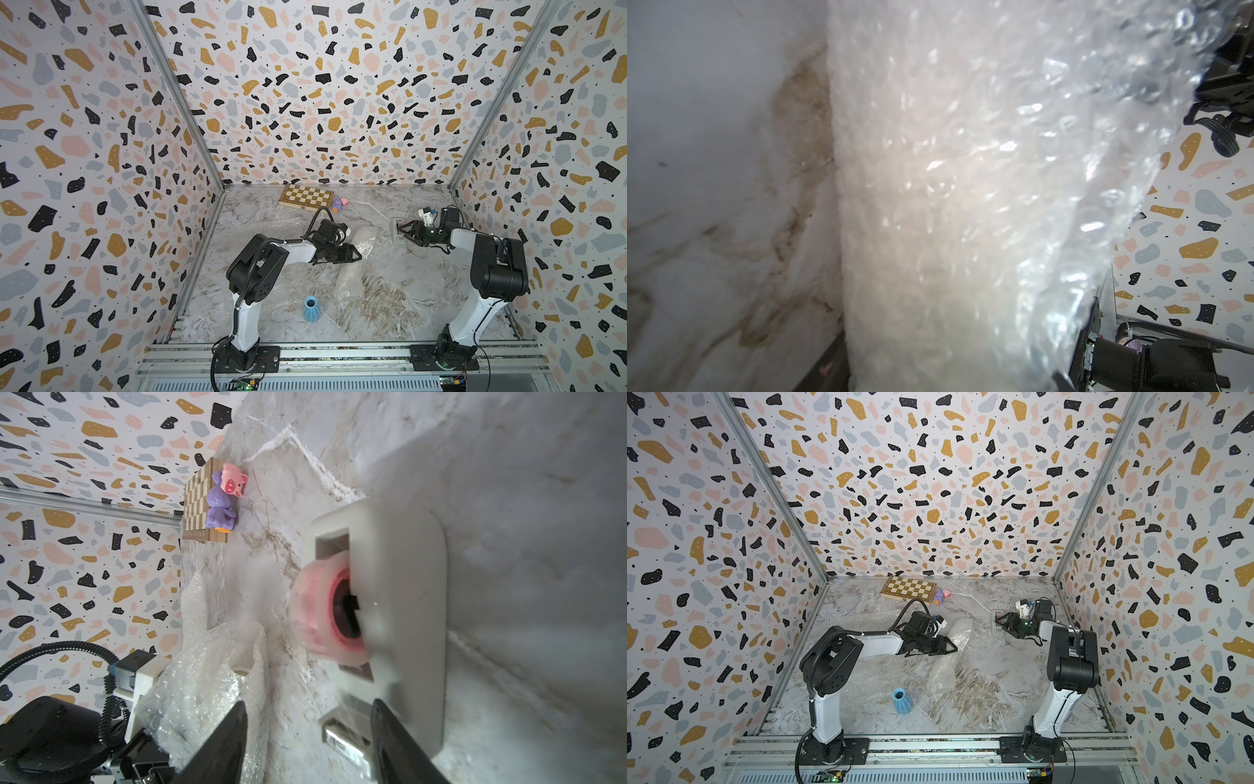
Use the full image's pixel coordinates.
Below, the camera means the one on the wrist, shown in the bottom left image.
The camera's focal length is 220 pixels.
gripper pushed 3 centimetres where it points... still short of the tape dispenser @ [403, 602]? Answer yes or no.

no

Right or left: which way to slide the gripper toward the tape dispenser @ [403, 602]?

right

